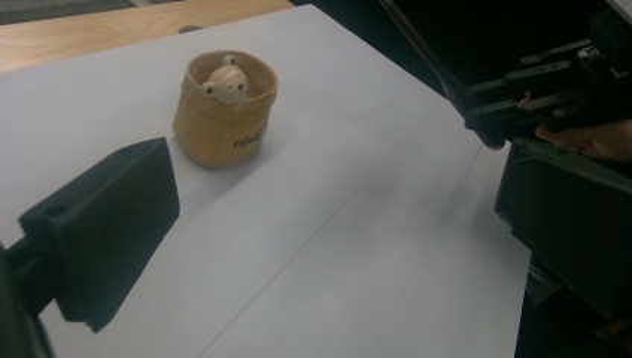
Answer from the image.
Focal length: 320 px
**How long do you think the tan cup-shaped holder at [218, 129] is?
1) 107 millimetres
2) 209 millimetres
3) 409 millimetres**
1

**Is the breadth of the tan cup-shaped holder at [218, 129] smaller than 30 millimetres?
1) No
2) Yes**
1

